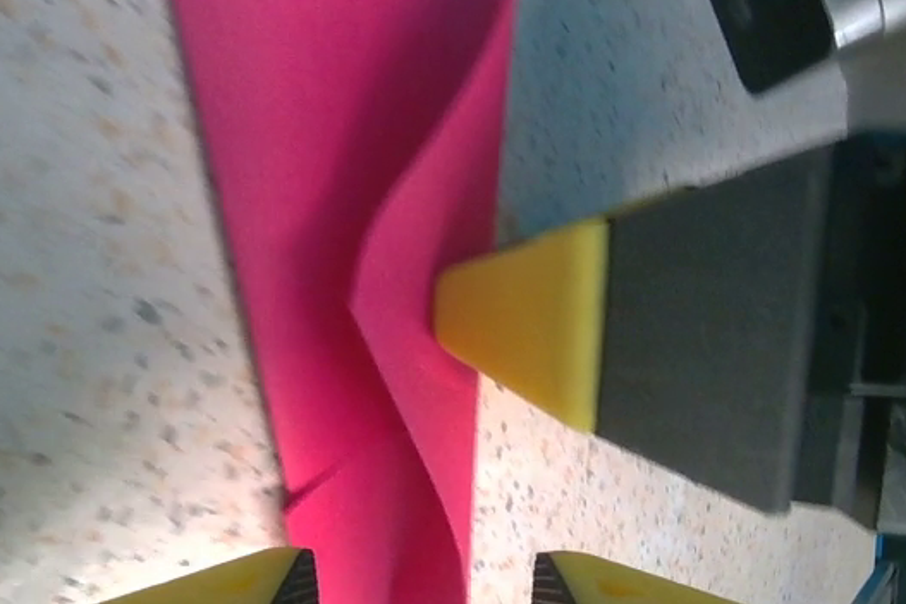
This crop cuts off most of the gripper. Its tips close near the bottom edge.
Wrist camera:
Report the paper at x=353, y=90's offset above or below the gripper's aim line in the gripper's own frame. Tell me briefly.
Roughly 5.5 cm up.
How much lateral travel brings the tool tip in line with the paper? Tell me briefly.
1.5 cm to the left, more or less.
How far must the jaws travel forward to reach the level of the paper? Tell me briefly.
Roughly 7.6 cm ahead of the tips.
